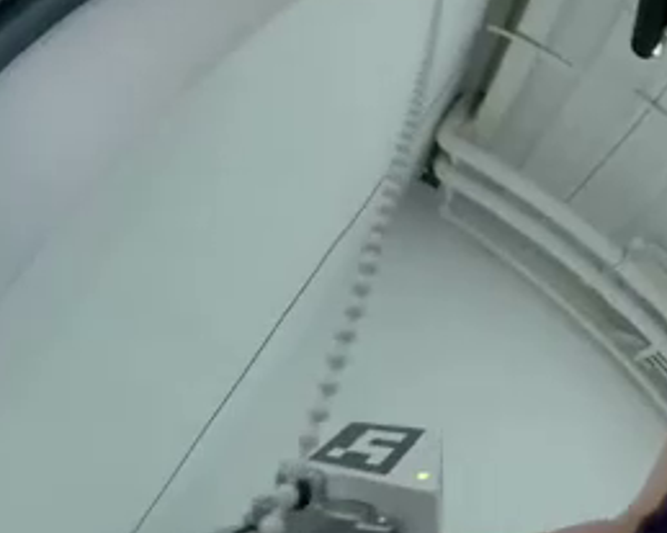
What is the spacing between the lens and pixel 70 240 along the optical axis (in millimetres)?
253

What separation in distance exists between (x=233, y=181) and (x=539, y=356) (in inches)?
80.53

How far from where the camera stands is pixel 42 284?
0.787ft

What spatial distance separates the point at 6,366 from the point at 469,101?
7.217 feet

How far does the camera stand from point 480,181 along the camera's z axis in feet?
6.58

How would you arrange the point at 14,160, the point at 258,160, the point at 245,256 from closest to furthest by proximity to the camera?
the point at 14,160 → the point at 258,160 → the point at 245,256

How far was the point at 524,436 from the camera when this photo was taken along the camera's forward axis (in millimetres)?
1823

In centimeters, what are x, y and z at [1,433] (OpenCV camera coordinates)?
(-29.6, 13.2, 24.3)

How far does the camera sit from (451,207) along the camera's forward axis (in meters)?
2.21

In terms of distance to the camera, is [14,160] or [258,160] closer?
[14,160]

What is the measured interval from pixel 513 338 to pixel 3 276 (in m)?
2.19

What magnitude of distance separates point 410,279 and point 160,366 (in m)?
1.67

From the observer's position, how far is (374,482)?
16.7 cm

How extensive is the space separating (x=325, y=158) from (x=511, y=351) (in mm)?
1689

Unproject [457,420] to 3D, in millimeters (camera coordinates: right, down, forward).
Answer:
(612, 680, 1785)

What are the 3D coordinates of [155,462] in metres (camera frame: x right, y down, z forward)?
(-0.386, 0.423, 0.724)

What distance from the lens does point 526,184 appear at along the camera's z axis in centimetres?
186.6

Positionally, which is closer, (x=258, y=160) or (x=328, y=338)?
(x=258, y=160)

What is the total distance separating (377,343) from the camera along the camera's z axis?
1.87 metres

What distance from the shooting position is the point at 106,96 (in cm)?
30.1

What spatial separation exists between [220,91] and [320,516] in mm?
342

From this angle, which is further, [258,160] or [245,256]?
[245,256]

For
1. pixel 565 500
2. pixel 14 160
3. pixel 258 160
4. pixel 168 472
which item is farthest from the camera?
pixel 565 500
